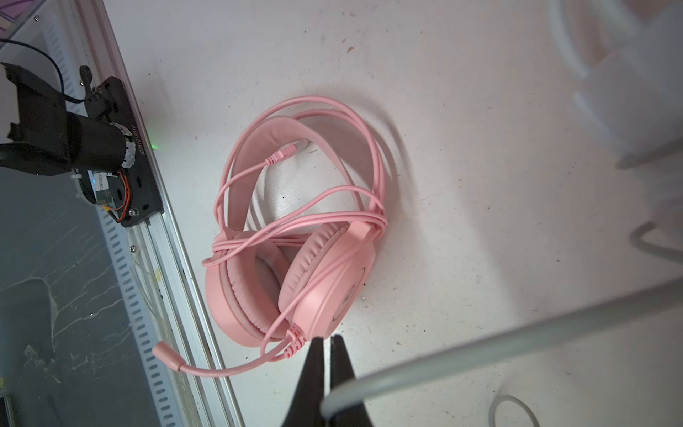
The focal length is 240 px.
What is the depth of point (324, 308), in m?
0.172
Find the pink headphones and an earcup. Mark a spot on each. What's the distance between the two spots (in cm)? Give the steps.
Pink headphones: pixel (318, 286), depth ≈ 17.2 cm
Earcup: pixel (328, 233), depth ≈ 19.2 cm
Difference across the image ≈ 3.5 cm
Depth difference = 19.2 - 17.2 = 2.0 cm
Distance = √(difference across the image² + depth difference²) = √(3.5² + 2.0²) = 4.0 cm
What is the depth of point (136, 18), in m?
0.347
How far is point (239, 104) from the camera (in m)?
0.302
